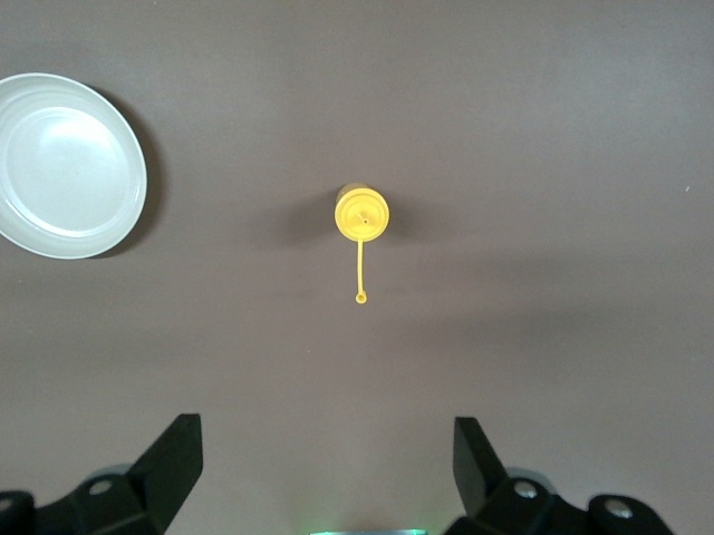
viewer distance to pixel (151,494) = 115 mm.
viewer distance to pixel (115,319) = 542 mm.
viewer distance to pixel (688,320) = 575 mm.
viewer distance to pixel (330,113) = 492 mm.
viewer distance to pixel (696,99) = 505 mm.
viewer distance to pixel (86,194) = 497 mm.
